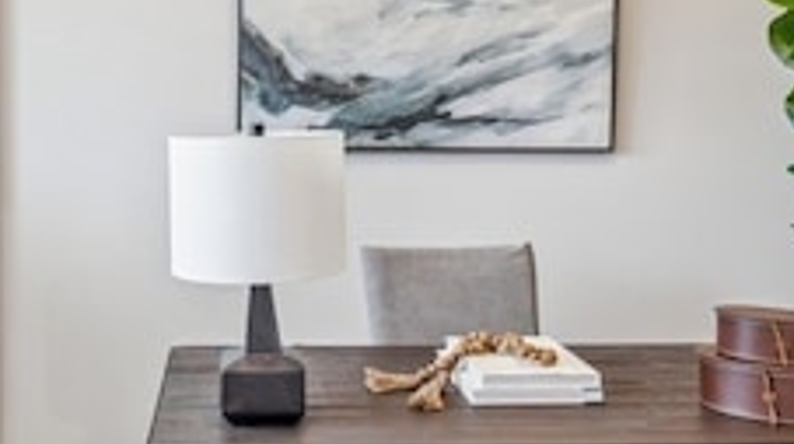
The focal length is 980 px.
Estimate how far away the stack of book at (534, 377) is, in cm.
195.5
